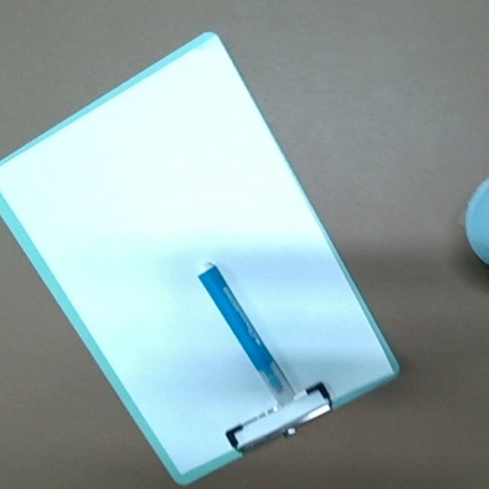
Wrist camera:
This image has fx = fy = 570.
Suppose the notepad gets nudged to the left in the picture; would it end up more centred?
No
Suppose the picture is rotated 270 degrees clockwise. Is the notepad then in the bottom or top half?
Bottom
